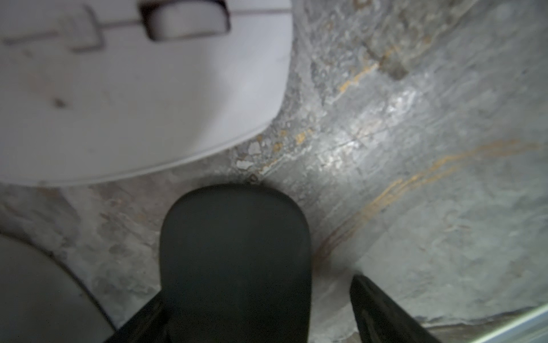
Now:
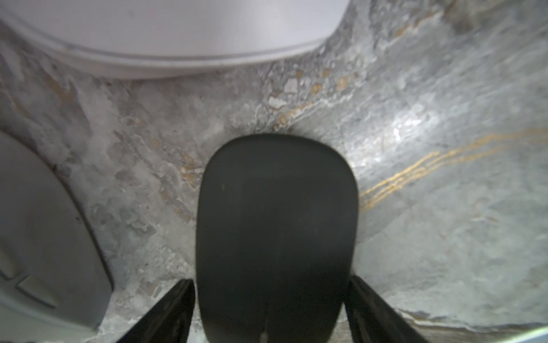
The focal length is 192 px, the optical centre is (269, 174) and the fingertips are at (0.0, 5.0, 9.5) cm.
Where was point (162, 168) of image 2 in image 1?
[151, 237]
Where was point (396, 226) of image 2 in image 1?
[377, 248]
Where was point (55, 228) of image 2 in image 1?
[62, 310]
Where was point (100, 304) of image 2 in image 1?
out of view
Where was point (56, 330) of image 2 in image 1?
out of view
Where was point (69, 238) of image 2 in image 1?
[76, 315]
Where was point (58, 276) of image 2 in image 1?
out of view
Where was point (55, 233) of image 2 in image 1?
[63, 315]
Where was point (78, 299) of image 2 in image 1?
out of view
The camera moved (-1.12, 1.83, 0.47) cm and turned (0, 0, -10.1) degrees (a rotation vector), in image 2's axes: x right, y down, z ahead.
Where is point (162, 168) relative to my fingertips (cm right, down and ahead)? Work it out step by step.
Match in image 1: (151, 237)
Lens distortion: small, but non-square pixels can throw off triangulation
Estimated depth ≈ 7.8 cm
Right of the camera = (x - centre x) × depth / focal length = (162 - 269) × 7.8 / 192 = -4.3 cm
Down from the camera = (y - centre y) × depth / focal length = (168 - 174) × 7.8 / 192 = -0.2 cm
From the fingertips = (right, down, depth) - fingertips = (-4.3, -0.2, 7.8) - (0.0, 5.0, 9.5) = (-4.3, -5.2, -1.7) cm
Would closing now pinch that exact spot? no
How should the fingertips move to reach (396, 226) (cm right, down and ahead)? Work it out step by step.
Match in image 1: (377, 248)
Lens distortion: small
Corrected for the turn = (377, 248) rotated by (0, 0, 10.1) degrees = (362, 266)
Parallax in y = 266 - 226 = 40 px
Pixels from centre = 266 - 174 = 92 px
Depth = (focal length × move down - pixels from centre × move ahead) / parallax = (192 × 1.83 - 92 × 0.47) / 40 = (351.36 - 43.24) / 40 = 308.12 / 40 = 7.7 cm
Right of the camera = (x - centre x) × depth / focal length = (396 - 269) × 7.7 / 192 = 5.1 cm
Down from the camera = (y - centre y) × depth / focal length = (226 - 174) × 7.7 / 192 = 2.1 cm
From the fingertips = (right, down, depth) - fingertips = (5.1, 2.1, 7.7) - (0.0, 5.0, 9.5) = (5.1, -2.9, -1.8) cm
Would closing now pinch that exact spot? no
